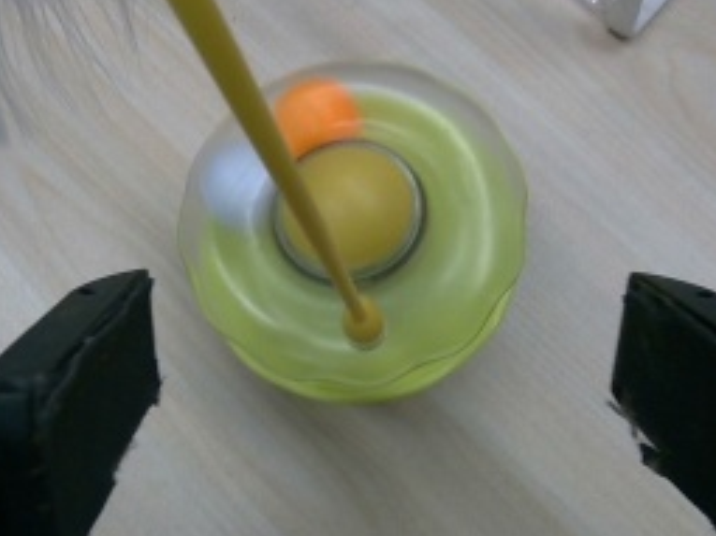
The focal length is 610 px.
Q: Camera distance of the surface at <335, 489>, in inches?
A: about 7.4 inches
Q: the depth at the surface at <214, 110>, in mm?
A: about 212 millimeters
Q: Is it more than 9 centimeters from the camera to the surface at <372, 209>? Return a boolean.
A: true
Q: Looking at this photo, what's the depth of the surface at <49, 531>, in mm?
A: about 66 millimeters
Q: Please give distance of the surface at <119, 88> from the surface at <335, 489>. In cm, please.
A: about 15.6 centimeters
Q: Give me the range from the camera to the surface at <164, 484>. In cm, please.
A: about 18.6 centimeters
